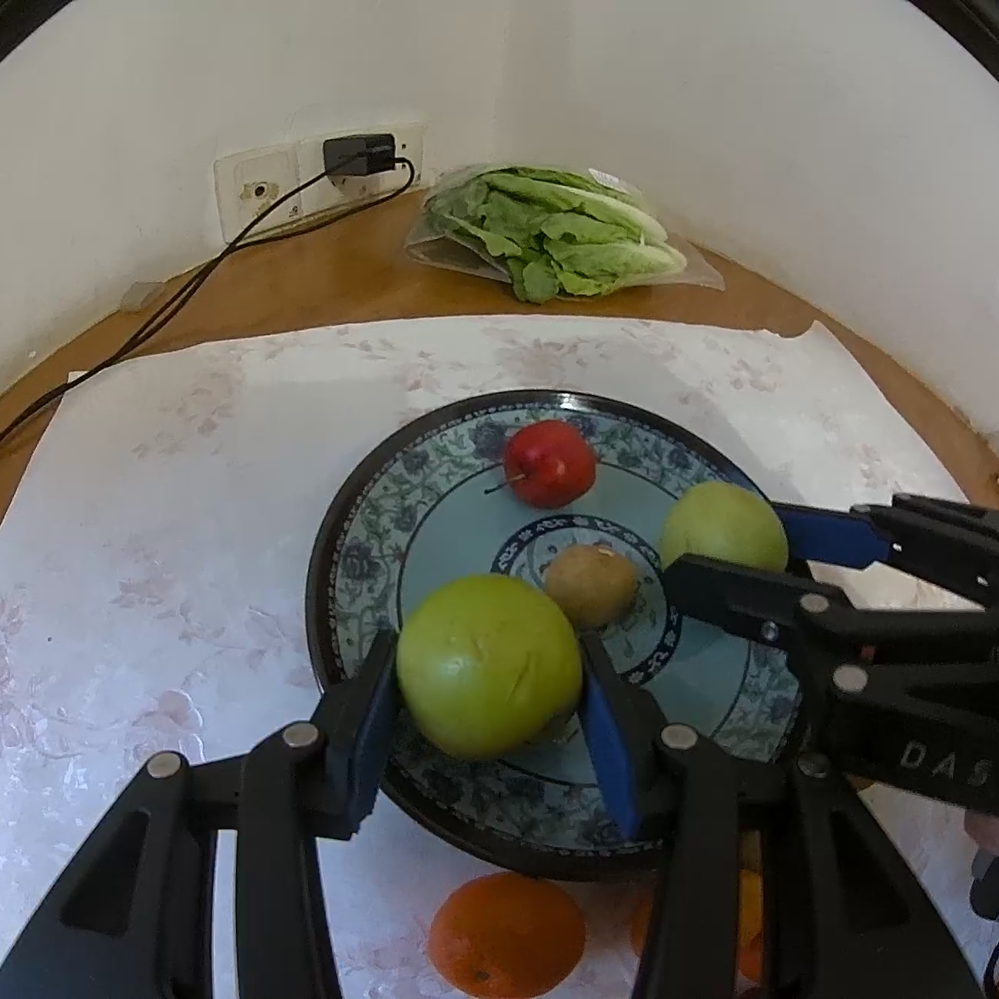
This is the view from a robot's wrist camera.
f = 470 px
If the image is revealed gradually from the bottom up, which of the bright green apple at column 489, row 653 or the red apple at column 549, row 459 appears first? the bright green apple
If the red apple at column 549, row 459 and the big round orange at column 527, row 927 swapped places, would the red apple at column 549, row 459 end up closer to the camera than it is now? yes
